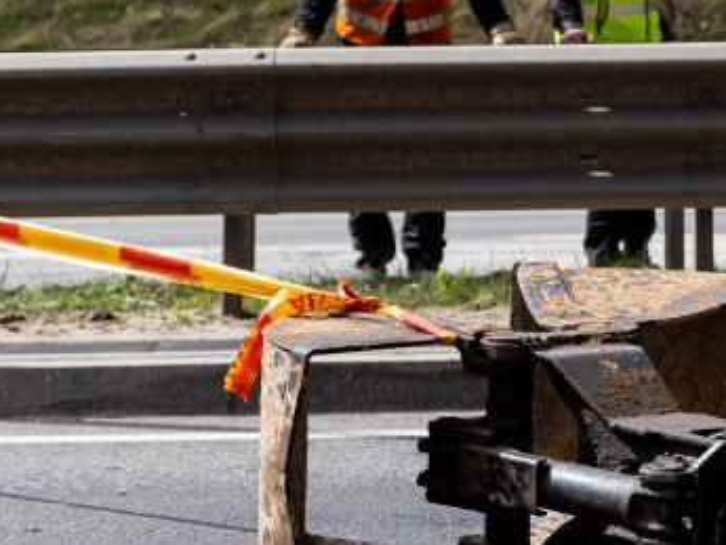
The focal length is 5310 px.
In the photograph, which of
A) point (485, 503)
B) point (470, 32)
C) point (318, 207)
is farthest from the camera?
point (470, 32)

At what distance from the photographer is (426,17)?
21479mm

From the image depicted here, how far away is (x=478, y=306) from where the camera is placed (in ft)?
56.8

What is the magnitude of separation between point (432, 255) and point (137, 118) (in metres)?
5.18

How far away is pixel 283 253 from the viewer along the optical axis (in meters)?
24.7

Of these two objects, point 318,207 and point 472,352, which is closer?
point 472,352

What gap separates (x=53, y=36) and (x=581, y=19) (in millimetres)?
18533

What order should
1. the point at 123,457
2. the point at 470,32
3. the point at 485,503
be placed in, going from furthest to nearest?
the point at 470,32
the point at 123,457
the point at 485,503

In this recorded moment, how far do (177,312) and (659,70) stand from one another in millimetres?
1911

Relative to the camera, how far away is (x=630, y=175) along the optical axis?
54.6ft

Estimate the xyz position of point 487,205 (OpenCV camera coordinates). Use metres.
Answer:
(0.39, -0.21, 16.51)

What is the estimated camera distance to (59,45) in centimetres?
3912

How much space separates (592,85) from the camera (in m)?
16.6

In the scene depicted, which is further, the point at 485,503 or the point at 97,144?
the point at 97,144

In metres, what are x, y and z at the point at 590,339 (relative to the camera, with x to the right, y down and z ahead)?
(0.46, 0.14, 10.82)

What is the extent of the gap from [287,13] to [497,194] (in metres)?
23.1

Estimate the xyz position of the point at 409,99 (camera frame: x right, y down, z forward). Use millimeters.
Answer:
(145, -540, 16601)

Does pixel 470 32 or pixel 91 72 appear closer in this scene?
pixel 91 72

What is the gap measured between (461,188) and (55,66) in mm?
1319

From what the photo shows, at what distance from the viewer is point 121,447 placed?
14.2 metres

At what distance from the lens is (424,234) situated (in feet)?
71.1

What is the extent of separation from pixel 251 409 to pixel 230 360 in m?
0.23

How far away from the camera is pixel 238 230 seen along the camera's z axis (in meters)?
16.7
